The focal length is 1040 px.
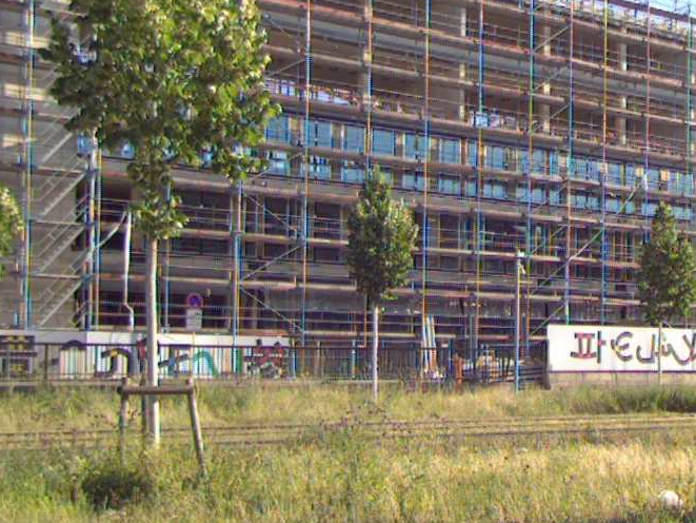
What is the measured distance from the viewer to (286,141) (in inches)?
1886

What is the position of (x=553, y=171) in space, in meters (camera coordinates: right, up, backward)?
(10.97, 4.62, -54.52)

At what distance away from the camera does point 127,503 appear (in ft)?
28.3

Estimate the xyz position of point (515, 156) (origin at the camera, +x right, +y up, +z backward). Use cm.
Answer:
(890, 528, -5418)

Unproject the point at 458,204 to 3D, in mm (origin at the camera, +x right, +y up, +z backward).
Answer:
(5605, 2758, -51612)

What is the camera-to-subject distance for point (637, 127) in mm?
64256

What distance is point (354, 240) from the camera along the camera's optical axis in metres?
27.5

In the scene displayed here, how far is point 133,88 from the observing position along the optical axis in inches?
408

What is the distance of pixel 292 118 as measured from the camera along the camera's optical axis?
1933 inches

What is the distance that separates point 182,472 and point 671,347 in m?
44.7

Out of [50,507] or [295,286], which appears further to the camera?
[295,286]

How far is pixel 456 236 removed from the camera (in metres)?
53.0

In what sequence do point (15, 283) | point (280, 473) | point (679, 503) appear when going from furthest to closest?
point (15, 283) > point (280, 473) > point (679, 503)

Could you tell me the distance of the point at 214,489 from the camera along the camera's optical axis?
829 centimetres

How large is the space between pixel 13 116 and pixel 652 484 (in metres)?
39.7

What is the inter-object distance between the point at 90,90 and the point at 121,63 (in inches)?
23.0

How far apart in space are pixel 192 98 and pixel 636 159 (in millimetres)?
52189

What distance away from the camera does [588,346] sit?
156 feet

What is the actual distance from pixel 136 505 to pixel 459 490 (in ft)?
8.65

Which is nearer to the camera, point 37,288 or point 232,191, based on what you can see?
point 37,288

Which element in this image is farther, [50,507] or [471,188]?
[471,188]

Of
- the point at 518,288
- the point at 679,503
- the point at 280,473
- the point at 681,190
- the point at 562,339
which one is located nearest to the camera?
the point at 679,503

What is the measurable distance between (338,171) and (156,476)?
41.3m
